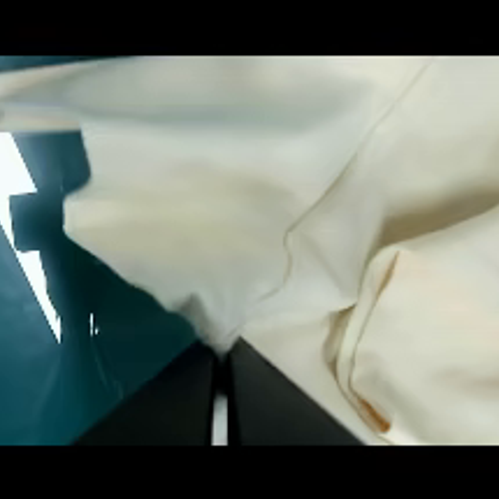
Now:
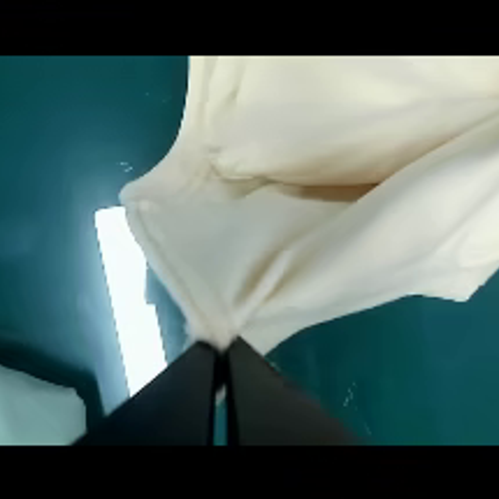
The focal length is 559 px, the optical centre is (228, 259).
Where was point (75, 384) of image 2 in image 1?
out of view
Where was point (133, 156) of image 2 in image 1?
out of view
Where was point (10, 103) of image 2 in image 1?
out of view
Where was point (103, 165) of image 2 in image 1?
out of view
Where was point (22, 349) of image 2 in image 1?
out of view
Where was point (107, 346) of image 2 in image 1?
out of view
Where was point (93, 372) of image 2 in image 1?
out of view
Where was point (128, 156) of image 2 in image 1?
out of view
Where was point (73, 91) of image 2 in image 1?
out of view
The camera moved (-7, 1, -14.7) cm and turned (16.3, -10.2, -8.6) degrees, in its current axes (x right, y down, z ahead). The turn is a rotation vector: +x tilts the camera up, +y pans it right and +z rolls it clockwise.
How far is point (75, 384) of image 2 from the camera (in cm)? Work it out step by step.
Same point in image 1: out of view, so can't triangulate
Depth by eye ≈ 38.3 cm
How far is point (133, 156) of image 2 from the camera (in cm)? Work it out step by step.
Same point in image 1: out of view, so can't triangulate
Depth by eye ≈ 37.9 cm
